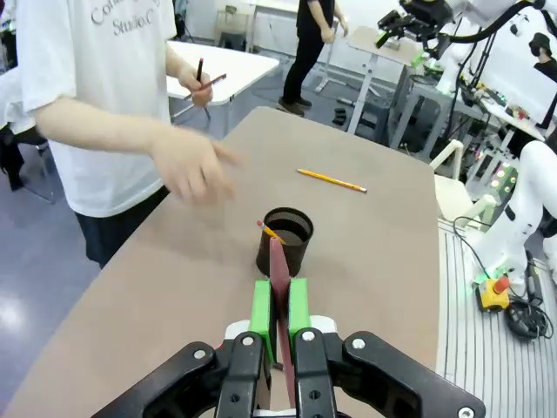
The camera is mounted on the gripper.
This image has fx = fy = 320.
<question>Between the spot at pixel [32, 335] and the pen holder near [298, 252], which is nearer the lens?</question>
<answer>the pen holder near [298, 252]</answer>
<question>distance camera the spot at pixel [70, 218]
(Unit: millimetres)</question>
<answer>1669 mm</answer>
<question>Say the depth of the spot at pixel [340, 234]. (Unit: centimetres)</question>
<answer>64.8 cm</answer>
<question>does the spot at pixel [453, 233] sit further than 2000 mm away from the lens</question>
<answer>no</answer>
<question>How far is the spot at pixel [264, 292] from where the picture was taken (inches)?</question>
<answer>5.8 in</answer>
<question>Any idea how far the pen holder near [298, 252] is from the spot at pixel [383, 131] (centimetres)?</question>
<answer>254.5 cm</answer>
